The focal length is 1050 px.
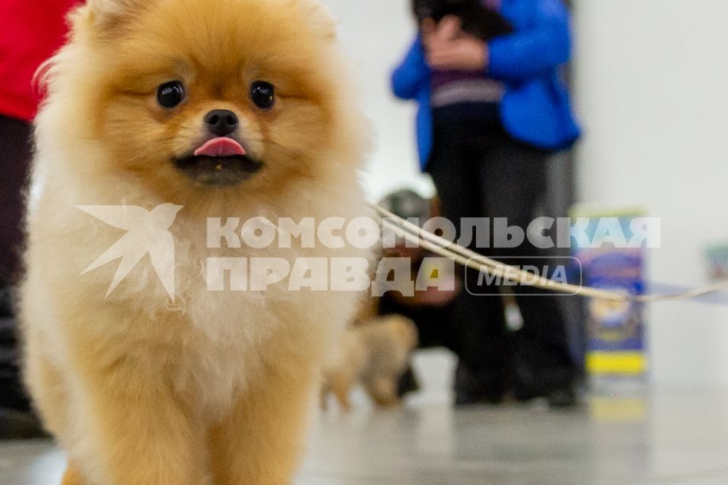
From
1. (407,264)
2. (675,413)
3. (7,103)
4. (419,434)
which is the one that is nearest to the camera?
(7,103)

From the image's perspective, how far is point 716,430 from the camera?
3.20 m

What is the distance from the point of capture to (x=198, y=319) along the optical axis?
3.96 feet

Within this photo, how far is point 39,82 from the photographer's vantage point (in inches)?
81.3

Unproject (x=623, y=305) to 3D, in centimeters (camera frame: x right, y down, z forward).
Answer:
(163, 40, 656)

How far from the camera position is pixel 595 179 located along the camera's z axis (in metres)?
7.94

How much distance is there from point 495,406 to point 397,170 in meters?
4.82

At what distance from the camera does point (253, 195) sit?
4.18ft

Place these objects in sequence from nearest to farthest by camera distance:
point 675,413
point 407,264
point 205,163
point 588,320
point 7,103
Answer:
point 205,163, point 7,103, point 675,413, point 407,264, point 588,320

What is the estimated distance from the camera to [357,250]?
1329 millimetres

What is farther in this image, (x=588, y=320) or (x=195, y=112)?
(x=588, y=320)

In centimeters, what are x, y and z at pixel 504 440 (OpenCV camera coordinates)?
(38, 53, 283)

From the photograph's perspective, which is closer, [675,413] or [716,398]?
[675,413]

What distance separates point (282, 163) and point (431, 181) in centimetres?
283

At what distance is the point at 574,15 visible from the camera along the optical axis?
8.03 m

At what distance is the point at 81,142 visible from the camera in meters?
1.27

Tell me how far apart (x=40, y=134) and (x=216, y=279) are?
1.11 ft

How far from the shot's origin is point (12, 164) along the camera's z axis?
258 cm

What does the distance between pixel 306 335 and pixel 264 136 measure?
248 millimetres

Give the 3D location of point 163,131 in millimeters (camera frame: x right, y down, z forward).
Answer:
(-231, -129, 1212)

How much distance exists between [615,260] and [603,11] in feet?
7.49

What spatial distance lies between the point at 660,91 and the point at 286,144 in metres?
6.88

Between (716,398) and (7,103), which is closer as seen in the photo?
(7,103)
